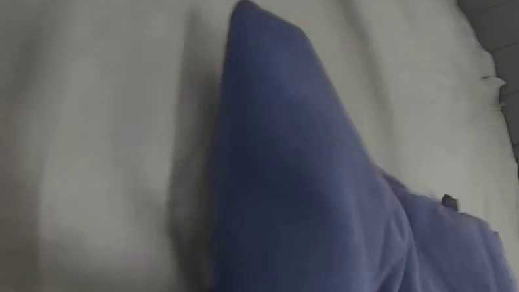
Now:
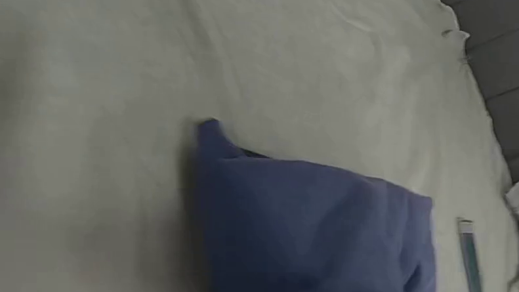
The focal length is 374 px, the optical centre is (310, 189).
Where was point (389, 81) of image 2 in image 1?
[459, 132]
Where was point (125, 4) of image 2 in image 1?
[332, 59]
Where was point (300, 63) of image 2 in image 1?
[418, 120]
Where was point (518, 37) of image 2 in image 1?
out of view
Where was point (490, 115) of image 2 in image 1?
[516, 161]
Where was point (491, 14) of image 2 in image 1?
out of view
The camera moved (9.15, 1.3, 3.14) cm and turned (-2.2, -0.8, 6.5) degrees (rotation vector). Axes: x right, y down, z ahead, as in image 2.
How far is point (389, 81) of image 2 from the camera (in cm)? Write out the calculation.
Match in image 1: (459, 132)
Lens distortion: too large to triangulate
Depth by eye: about 39.6 cm
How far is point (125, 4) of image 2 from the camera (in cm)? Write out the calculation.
Match in image 1: (332, 59)
Lens distortion: too large to triangulate
Depth by eye: about 14.7 cm
